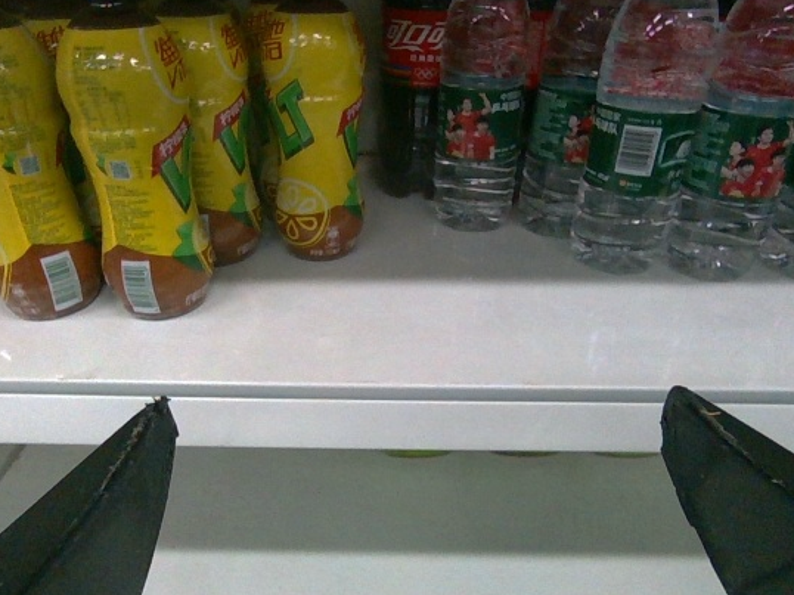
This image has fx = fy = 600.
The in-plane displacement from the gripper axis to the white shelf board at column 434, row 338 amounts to 3.8cm right and 13.7cm down.
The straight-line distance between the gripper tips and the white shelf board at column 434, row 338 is 26.3cm.
